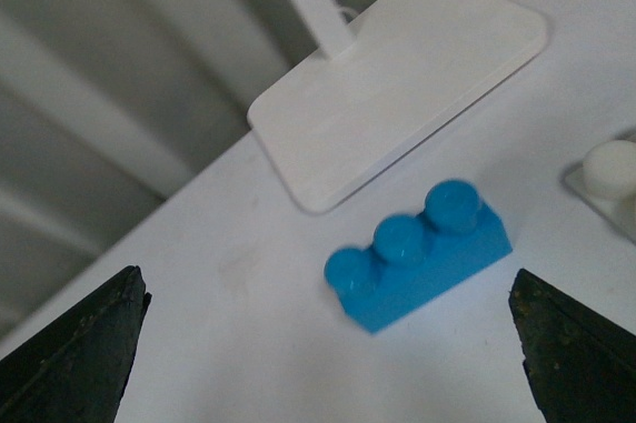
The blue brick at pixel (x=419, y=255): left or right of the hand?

right

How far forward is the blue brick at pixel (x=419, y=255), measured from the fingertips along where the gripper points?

109 millimeters

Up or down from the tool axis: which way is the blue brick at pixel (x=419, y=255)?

down

